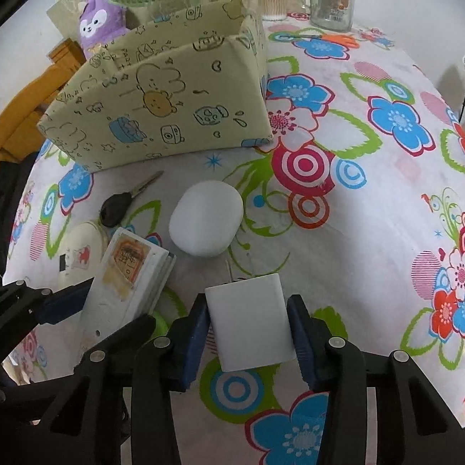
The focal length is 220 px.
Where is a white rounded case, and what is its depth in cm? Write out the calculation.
Position in the image: (206, 217)
Endpoints: (188, 254), (224, 183)
Apparent span = √((224 - 188)² + (254 - 183)²) = 80 px
Real span ≈ 5.4 cm
Depth = focal length · real span / apparent span = 220 · 5.4 / 80 = 14.8 cm
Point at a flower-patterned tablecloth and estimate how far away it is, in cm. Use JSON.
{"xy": [376, 215], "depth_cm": 14.2}
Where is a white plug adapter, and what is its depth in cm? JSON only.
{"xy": [250, 317], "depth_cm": 10.2}
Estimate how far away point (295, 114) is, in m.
0.17
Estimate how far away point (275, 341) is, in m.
0.10
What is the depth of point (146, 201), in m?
0.17
